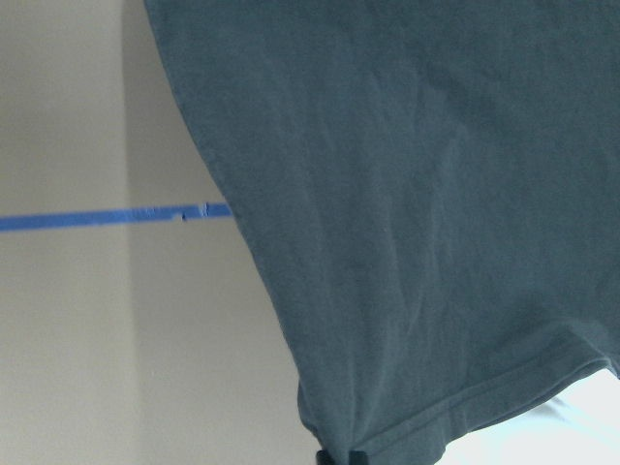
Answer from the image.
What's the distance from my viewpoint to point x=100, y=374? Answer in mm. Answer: ~322 mm.
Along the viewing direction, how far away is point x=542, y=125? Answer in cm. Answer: ~33.5 cm.
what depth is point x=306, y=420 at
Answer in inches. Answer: ~7.1 in.
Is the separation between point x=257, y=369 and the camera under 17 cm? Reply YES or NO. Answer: NO.
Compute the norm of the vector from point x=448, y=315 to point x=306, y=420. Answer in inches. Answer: ~5.5 in.
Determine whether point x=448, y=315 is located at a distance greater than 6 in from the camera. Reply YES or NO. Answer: YES.
